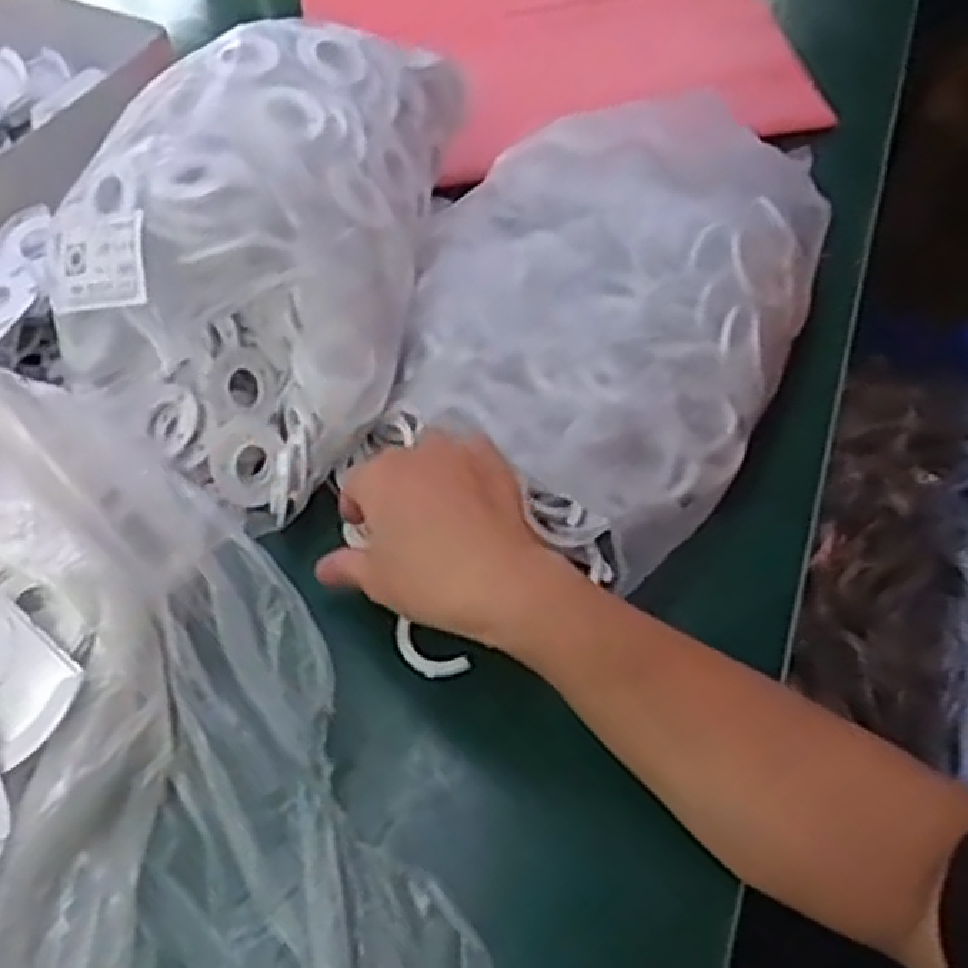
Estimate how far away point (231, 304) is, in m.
0.559
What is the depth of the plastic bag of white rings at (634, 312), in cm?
60.6
